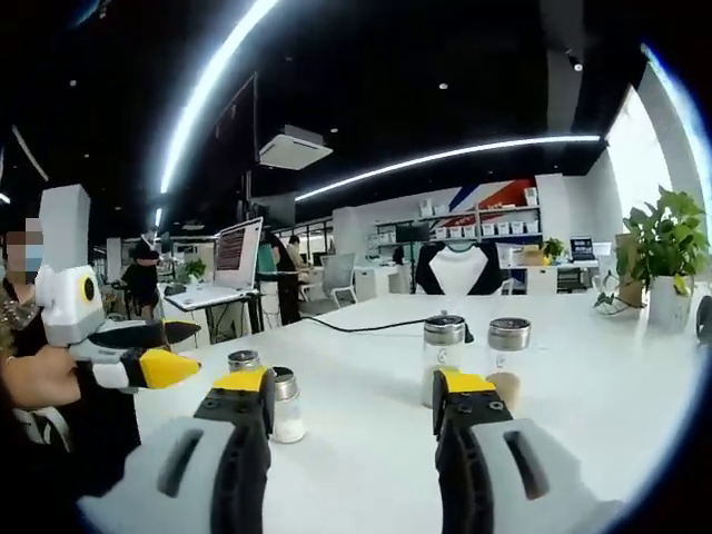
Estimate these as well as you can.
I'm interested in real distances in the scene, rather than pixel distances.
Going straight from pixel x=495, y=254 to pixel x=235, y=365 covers 47 in.
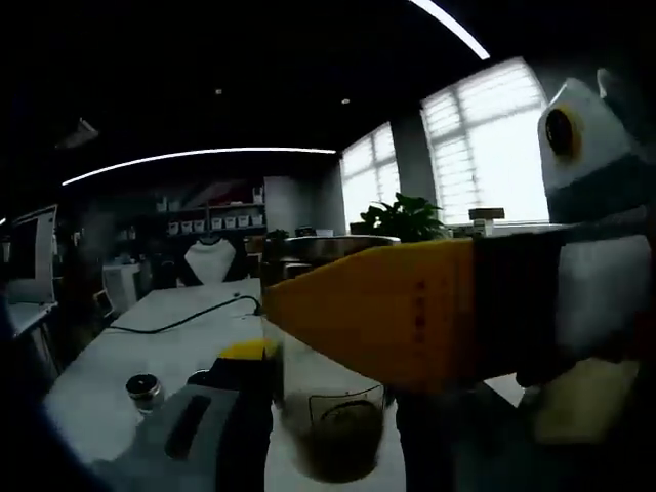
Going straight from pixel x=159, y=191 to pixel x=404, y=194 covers 208 in.
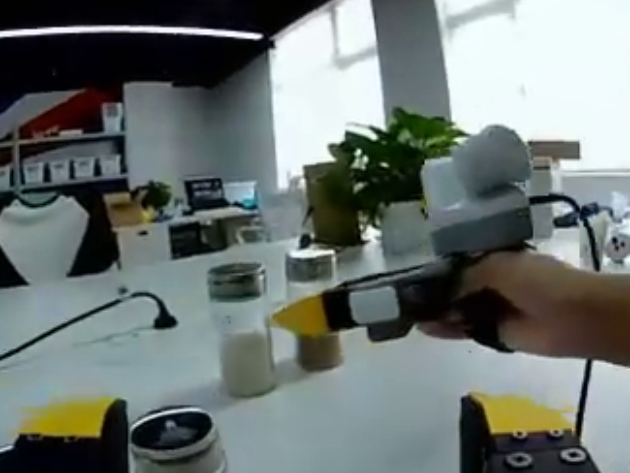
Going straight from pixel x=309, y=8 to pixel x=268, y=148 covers 65 in.
